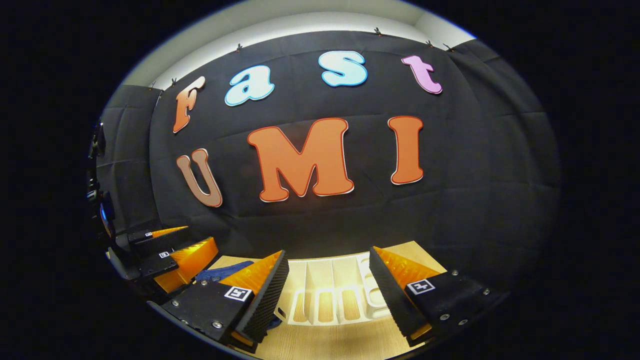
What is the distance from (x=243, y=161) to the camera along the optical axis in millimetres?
522

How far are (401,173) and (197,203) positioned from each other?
880mm

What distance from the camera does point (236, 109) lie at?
0.469 meters

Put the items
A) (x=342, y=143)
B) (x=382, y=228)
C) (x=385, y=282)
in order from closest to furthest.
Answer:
(x=385, y=282), (x=342, y=143), (x=382, y=228)

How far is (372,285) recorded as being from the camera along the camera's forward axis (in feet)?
1.057

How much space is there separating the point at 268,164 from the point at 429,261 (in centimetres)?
78.0

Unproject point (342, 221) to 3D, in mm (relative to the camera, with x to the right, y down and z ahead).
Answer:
(83, 167, 610)

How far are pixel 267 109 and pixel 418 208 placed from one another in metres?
0.732

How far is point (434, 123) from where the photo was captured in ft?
1.585

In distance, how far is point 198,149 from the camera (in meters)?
0.491

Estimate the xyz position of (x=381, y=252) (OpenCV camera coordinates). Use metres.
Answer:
(0.053, 0.069, 0.124)

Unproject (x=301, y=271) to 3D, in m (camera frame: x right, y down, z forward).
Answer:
(-0.063, 0.319, 0.446)

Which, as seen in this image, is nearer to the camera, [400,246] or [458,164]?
[458,164]

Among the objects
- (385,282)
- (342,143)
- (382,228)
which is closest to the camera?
(385,282)

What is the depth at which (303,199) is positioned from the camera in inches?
22.50

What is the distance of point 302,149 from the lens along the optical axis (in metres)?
0.509

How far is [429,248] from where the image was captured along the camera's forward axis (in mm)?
660

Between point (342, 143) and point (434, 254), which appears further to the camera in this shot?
point (434, 254)

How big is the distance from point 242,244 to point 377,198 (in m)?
0.659

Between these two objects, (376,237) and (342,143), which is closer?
(342,143)

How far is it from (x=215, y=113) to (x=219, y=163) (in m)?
0.228

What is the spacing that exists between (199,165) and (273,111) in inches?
15.04

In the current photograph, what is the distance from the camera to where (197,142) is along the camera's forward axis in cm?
49.3
